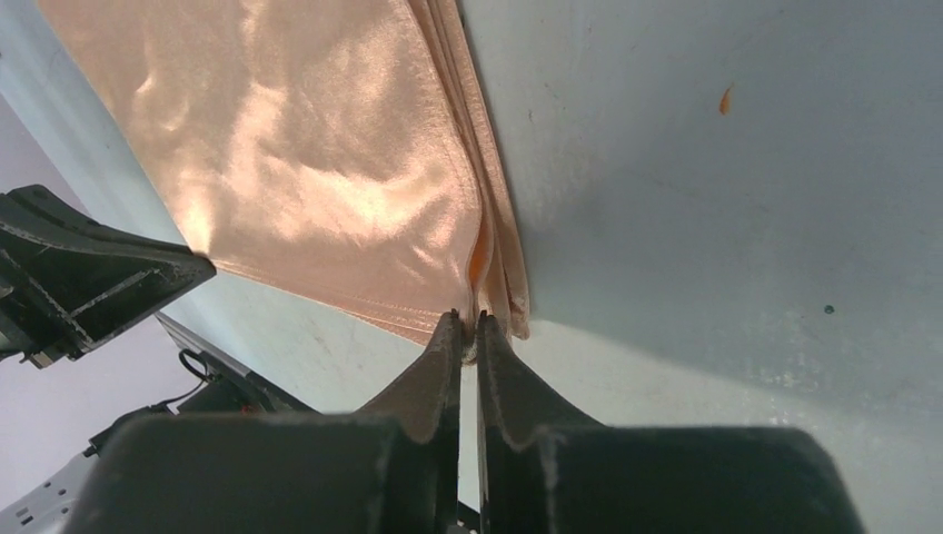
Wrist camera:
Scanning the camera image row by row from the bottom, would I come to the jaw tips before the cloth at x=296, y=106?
yes
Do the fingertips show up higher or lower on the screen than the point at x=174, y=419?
higher
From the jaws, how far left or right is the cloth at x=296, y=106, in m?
left by 0.060 m
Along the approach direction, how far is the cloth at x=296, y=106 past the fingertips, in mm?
65 mm
